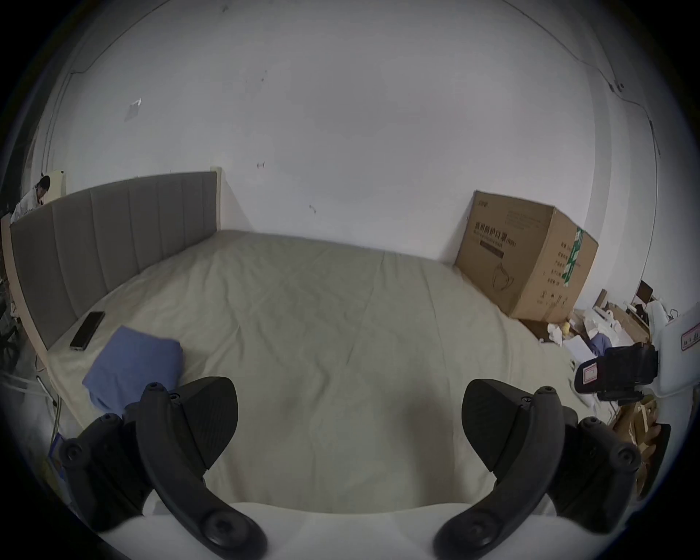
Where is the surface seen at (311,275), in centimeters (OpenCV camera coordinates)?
(-13.7, -2.0, 72.6)

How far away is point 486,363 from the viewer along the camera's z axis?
43.8 cm

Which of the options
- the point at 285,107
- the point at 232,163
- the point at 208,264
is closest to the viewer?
the point at 208,264

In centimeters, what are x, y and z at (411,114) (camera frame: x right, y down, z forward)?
(33.0, -90.0, 85.2)

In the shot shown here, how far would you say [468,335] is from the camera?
54.4 cm

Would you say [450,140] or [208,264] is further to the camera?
[450,140]

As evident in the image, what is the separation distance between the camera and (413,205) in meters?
1.093

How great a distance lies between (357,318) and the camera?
0.543 m

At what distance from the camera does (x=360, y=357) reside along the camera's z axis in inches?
16.34

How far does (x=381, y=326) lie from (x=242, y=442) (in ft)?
1.343

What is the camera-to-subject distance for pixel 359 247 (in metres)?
1.139

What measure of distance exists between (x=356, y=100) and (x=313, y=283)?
3.244ft

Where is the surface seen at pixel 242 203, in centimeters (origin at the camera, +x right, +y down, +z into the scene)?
(-63.6, -45.5, 106.4)

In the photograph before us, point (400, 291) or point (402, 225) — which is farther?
point (402, 225)

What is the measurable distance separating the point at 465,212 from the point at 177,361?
1.427 metres

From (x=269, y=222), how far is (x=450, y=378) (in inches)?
45.33

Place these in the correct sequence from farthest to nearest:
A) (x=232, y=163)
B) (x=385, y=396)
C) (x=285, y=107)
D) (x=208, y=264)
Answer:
(x=232, y=163)
(x=285, y=107)
(x=208, y=264)
(x=385, y=396)

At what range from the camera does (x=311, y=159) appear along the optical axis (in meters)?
0.974

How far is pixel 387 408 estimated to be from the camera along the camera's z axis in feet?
1.027

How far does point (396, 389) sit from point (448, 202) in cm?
110.1

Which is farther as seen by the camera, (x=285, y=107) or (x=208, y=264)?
(x=285, y=107)

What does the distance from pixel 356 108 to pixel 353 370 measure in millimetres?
1185

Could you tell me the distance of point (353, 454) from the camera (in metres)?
0.230
